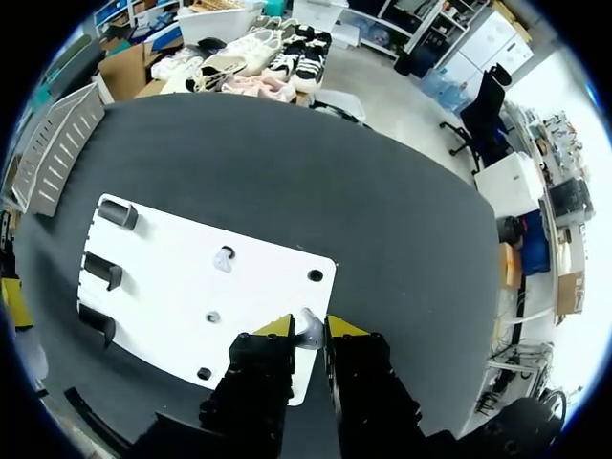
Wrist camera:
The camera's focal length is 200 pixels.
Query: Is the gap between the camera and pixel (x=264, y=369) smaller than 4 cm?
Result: No.
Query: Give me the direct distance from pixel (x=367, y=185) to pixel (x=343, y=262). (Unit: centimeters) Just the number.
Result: 9.9
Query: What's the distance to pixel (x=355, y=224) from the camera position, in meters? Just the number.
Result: 0.214
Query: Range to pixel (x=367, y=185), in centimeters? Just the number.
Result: 22.9
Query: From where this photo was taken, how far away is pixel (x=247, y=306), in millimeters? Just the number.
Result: 166
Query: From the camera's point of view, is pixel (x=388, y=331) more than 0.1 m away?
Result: Yes.
